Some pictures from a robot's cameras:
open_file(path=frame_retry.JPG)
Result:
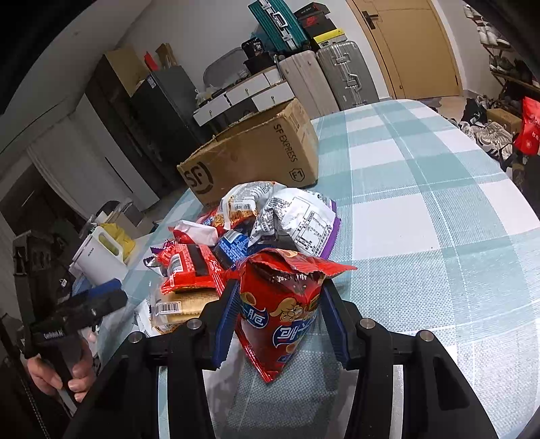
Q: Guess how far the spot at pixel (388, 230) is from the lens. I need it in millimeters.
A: 165
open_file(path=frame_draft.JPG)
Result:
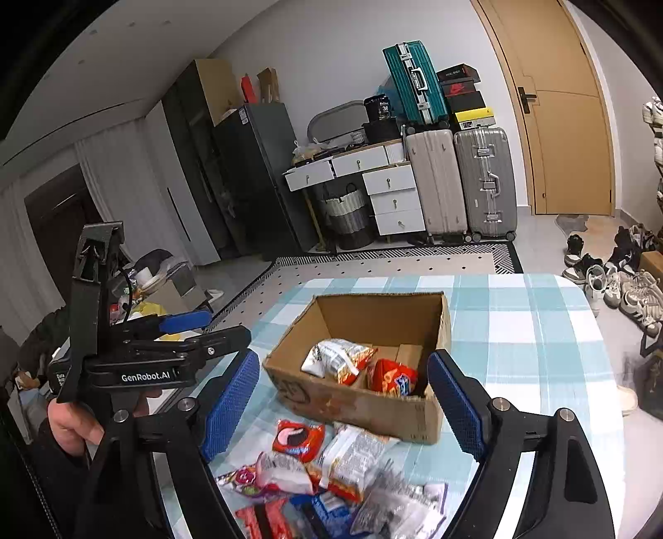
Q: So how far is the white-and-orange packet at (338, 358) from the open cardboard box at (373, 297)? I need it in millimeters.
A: 96
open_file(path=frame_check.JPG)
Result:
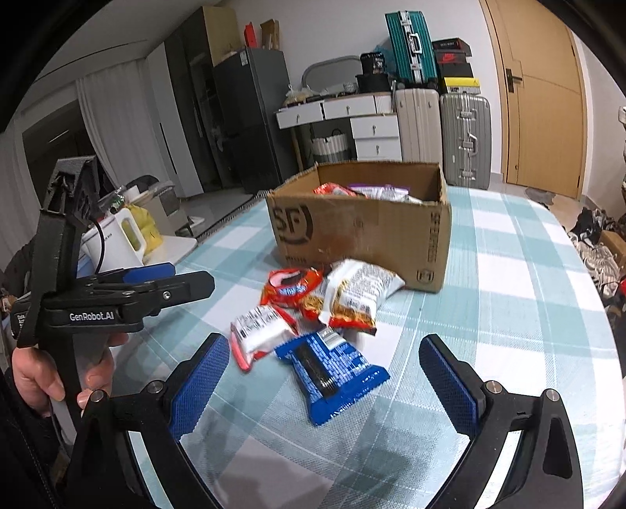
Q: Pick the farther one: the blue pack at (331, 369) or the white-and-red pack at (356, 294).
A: white-and-red pack
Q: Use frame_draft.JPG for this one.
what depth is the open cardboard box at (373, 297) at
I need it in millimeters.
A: 344
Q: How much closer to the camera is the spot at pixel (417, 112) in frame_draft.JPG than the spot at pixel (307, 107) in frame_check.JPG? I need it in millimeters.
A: 242
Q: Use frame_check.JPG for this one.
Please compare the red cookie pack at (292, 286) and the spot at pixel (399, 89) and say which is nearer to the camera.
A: red cookie pack at (292, 286)
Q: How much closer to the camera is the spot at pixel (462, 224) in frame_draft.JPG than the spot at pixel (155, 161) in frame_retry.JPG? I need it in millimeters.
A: 719
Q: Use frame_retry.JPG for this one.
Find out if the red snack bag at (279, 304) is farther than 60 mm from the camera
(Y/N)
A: Y
